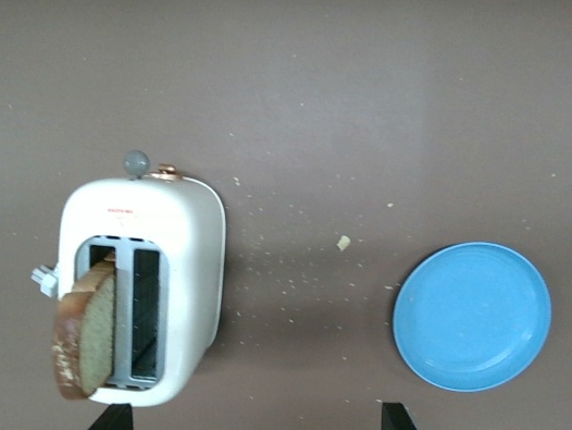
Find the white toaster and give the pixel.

(x=190, y=260)

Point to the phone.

not in the image

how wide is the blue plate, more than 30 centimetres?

no

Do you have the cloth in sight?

no

